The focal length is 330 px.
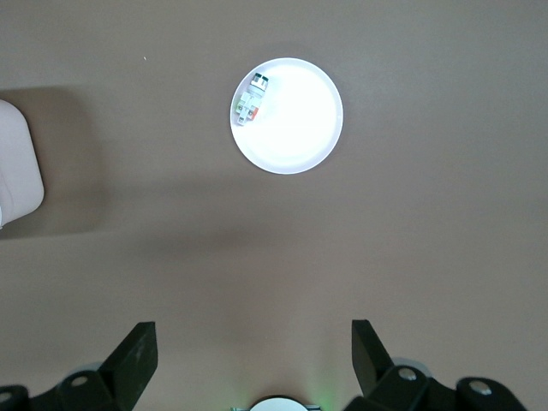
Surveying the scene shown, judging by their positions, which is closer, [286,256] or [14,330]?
[286,256]

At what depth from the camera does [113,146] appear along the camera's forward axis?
574mm

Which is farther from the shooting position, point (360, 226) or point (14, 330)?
point (14, 330)

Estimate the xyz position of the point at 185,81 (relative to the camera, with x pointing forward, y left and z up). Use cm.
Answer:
(54.7, 15.0, 20.7)

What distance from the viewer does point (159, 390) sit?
0.691 m

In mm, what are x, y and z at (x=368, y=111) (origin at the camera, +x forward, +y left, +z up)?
(552, -155, 159)

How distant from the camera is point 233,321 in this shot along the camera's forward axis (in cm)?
64.9

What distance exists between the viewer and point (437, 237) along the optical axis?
1.971 ft

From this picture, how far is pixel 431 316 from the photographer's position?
0.638 metres

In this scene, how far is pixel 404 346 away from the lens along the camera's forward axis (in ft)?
2.149

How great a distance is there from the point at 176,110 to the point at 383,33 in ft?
1.176

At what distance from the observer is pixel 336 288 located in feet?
2.061

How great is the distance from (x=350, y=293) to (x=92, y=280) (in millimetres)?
497

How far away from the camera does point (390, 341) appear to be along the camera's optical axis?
2.141 ft

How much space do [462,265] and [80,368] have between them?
2.598 feet

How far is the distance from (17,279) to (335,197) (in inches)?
24.73

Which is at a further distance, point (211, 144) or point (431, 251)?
point (431, 251)

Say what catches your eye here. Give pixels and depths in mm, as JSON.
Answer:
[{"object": "pale plate", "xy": [299, 129], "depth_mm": 559}]
